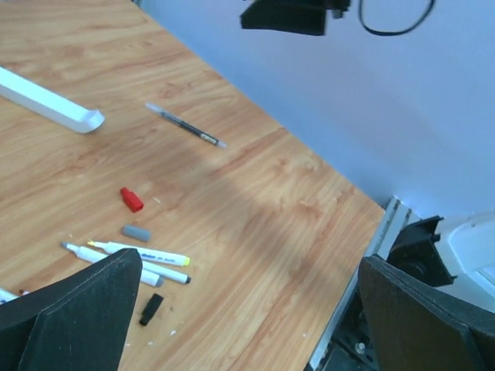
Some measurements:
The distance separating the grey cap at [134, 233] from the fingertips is 12.4 inches.
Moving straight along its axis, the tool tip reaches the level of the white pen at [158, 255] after 6.2 inches.
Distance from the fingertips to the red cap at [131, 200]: 13.5 inches.
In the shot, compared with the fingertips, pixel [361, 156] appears higher.
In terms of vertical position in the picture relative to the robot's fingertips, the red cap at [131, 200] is further up.
